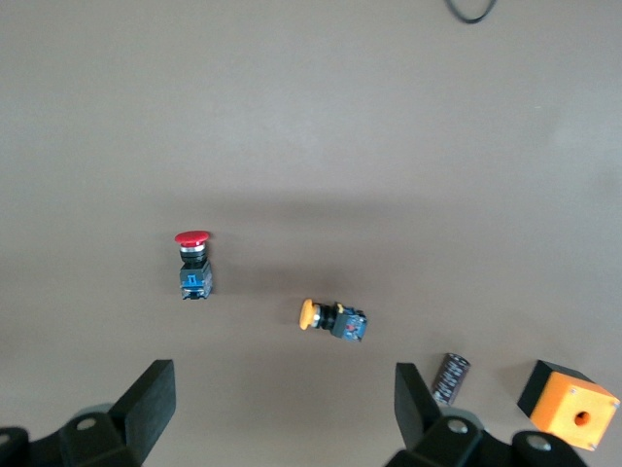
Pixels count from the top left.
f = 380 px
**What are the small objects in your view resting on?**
A plain grey surface

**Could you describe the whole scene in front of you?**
I'm looking at a plain grey surface with a few small parts spread across it, including two push-button-like pieces, one with a red cap and one with a yellow-orange cap. Towards the lower right are a dark cylinder with pale printing and an orange and black box with a hole in it. My black gripper fingers show along the bottom edge, and a bit of dark cable curves in at the top.

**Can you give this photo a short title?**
Small Parts on a Grey Surface

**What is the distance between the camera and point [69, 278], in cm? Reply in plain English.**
Roughly 47.2 centimetres.

